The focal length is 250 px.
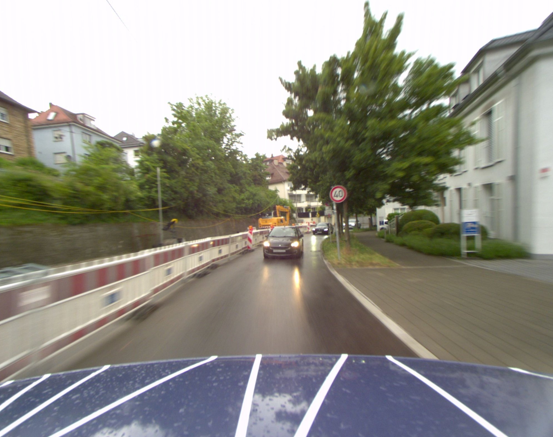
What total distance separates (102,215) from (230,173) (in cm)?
2403

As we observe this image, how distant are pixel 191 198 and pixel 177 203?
8.92ft

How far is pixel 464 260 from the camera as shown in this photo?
30.4ft

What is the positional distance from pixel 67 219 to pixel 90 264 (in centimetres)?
253

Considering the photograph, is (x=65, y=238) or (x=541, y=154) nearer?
(x=541, y=154)

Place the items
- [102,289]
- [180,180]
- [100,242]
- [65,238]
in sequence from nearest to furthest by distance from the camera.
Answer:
[102,289]
[65,238]
[100,242]
[180,180]

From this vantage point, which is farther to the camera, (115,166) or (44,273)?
(115,166)

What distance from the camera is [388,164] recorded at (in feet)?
26.9

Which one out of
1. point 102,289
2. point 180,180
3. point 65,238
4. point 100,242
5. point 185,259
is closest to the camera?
point 102,289

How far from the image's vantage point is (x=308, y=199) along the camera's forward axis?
2396 inches

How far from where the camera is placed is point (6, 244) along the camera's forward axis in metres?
8.90

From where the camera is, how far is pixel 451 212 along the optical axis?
628 inches

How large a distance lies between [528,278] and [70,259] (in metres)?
16.8

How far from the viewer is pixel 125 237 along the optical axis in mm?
15276

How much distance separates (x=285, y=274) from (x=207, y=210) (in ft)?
64.8

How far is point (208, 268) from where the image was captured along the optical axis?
8446 millimetres

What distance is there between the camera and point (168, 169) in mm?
20090

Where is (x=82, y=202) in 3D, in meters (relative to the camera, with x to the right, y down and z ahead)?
(-10.17, -0.83, 12.52)

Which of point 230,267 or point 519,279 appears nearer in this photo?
point 519,279

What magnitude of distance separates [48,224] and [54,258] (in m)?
1.61

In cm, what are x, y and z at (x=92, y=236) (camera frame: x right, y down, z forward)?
(-998, 94, 1297)

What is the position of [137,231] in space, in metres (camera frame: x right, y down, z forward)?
(-9.53, 0.90, 16.49)

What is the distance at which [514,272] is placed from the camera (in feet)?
24.5
